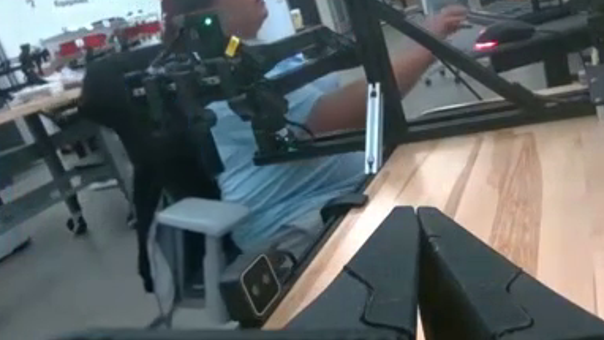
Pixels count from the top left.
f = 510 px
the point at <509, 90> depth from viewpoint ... 0.725 m.
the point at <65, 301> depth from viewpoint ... 2.676 m.
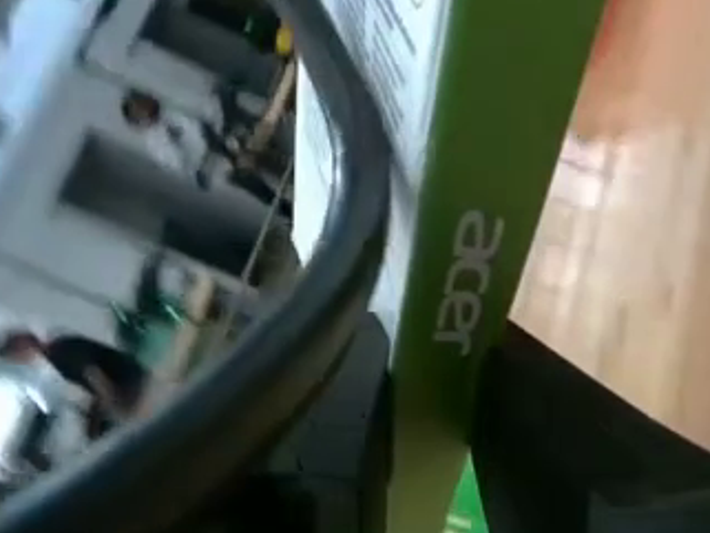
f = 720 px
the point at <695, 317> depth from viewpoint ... 0.273 m.
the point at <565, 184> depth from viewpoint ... 0.416 m.
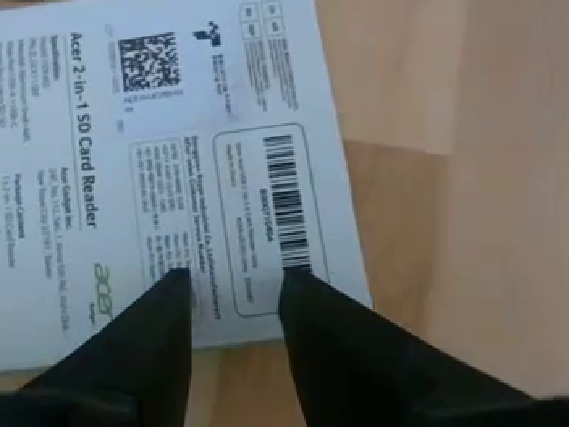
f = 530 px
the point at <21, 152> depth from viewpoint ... 0.104 m.
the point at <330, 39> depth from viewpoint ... 0.114 m.
